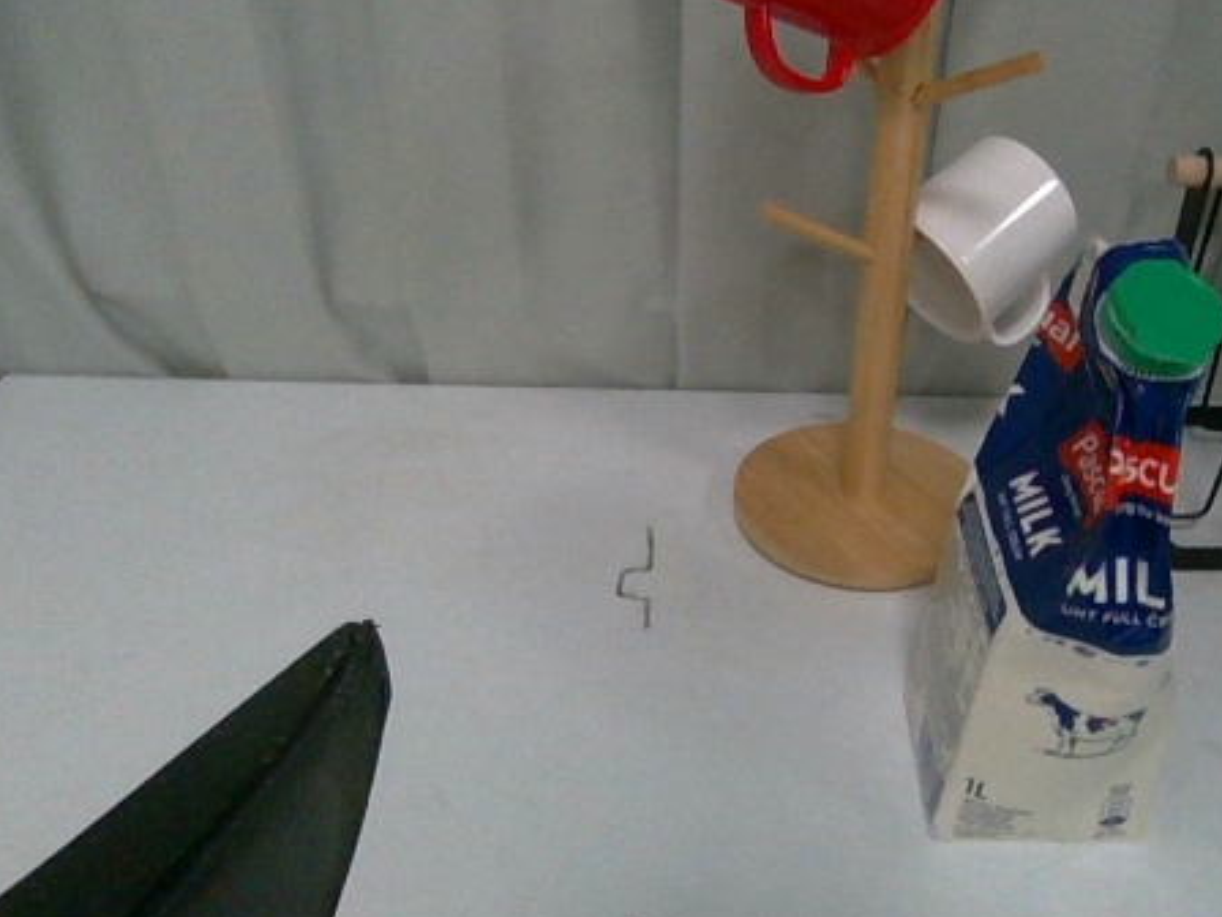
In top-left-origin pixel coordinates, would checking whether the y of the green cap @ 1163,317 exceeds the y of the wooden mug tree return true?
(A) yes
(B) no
B
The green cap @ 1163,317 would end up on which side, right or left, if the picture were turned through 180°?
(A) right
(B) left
B
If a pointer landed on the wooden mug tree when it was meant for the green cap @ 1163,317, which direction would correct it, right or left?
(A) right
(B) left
A
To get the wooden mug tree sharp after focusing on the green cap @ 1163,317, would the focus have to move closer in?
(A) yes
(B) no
B
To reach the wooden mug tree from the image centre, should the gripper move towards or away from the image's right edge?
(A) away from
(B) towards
B
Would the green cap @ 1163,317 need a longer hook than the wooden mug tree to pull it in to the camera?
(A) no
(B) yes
A
